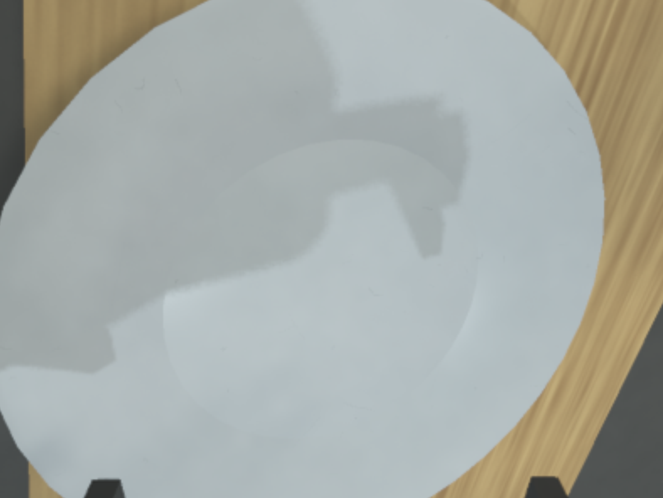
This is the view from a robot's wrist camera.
The distance from the camera to the surface at (x=300, y=342) is 7.1 in.
The surface at (x=300, y=342) and the plate at (x=295, y=261) are 1.3 in apart.
The depth at the plate at (x=295, y=261) is 6.6 in.
The surface at (x=623, y=352) sits deeper in the scene than the surface at (x=238, y=142), by 4.7 in.
In camera coordinates, the surface at (x=497, y=121) has a depth of 6.4 in.
